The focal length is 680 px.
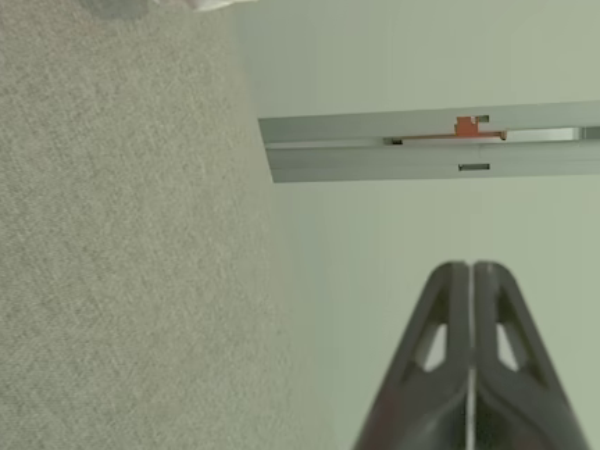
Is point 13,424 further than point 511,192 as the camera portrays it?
No

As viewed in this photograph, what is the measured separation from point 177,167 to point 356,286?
1.847 feet

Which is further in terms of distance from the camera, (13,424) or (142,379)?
(142,379)

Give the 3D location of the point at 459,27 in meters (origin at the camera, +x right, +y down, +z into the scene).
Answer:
(0.162, -0.203, 0.679)

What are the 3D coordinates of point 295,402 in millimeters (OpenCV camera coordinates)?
(-2, 118, 461)

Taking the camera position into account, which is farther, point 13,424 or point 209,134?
point 209,134

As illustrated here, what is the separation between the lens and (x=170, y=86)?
32.3 centimetres

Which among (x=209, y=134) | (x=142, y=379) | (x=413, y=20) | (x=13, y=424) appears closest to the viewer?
(x=13, y=424)

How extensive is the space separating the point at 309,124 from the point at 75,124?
53.1 cm

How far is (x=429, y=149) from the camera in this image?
0.751 m

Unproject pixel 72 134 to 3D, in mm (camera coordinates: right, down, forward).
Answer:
(-75, -31, 252)

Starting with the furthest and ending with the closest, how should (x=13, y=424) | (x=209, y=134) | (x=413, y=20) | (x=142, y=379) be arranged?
(x=413, y=20), (x=209, y=134), (x=142, y=379), (x=13, y=424)

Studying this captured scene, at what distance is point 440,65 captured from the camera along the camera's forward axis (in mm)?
703

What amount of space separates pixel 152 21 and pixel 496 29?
45.8cm

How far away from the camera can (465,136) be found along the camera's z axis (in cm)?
73.4

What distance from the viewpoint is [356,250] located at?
83.3 centimetres

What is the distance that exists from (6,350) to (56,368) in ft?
0.074

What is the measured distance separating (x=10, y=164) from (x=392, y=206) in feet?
1.965

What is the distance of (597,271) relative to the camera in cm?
76.8

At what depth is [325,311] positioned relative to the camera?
2.914 feet

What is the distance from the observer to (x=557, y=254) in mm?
772

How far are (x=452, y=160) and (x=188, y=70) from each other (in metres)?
0.464

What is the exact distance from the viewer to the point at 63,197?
0.808 feet
